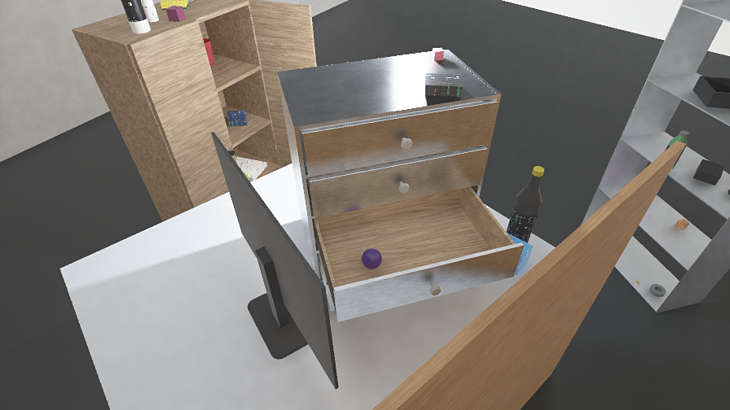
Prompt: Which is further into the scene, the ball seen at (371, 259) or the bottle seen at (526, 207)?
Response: bottle

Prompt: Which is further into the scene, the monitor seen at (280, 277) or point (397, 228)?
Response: point (397, 228)

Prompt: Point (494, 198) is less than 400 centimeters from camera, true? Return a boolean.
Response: True

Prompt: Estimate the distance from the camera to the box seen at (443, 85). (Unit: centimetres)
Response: 99.3

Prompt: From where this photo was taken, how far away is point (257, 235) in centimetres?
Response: 106.0

